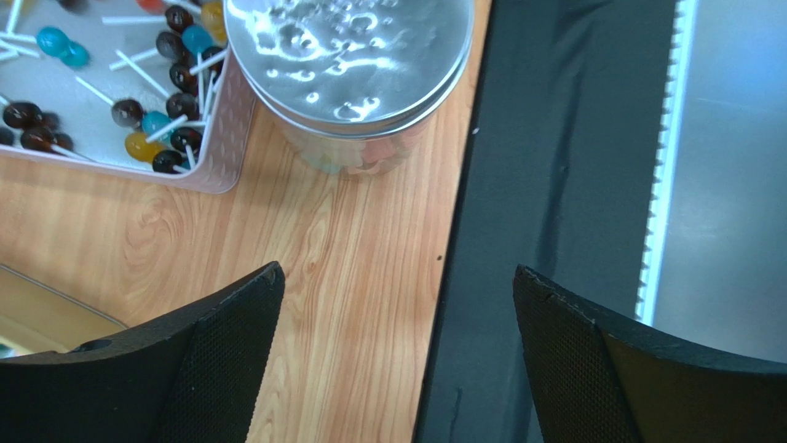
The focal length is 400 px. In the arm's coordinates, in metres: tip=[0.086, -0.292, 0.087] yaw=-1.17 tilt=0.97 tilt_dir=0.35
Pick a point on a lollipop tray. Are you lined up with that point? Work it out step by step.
Lollipop tray: pixel (39, 80)
Spot straight below the gripper: (387, 270)
Error right in the picture: about -0.189 m
Error up in the picture: about 0.099 m
Picture right, in the arm's axes = (cos(yaw), sin(yaw)) = (cos(-1.17), sin(-1.17)) = (0.390, -0.921)
Picture up, in the arm's axes = (-sin(yaw), cos(yaw)) = (0.921, 0.390)
Move = error right * picture right + error up * picture up = -0.189 * (0.390, -0.921) + 0.099 * (0.921, 0.390) = (0.017, 0.213) m
New position = tip + move = (0.086, -0.292) + (0.017, 0.213) = (0.103, -0.079) m
Distance to move = sqrt(0.017^2 + 0.213^2) = 0.214 m
Lined up (within 0.02 m)? 0.214 >= 0.02, so no
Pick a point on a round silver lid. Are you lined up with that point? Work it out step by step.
Round silver lid: pixel (351, 62)
Spot straight below the gripper: (387, 270)
Error right in the picture: about -0.017 m
Error up in the picture: about 0.069 m
Picture right, in the arm's axes = (cos(yaw), sin(yaw)) = (cos(-1.17), sin(-1.17)) = (0.390, -0.921)
Picture up, in the arm's axes = (-sin(yaw), cos(yaw)) = (0.921, 0.390)
Move = error right * picture right + error up * picture up = -0.017 * (0.390, -0.921) + 0.069 * (0.921, 0.390) = (0.057, 0.043) m
New position = tip + move = (0.086, -0.292) + (0.057, 0.043) = (0.143, -0.249) m
Distance to move = sqrt(0.057^2 + 0.043^2) = 0.071 m
Lined up (within 0.02 m)? 0.071 >= 0.02, so no
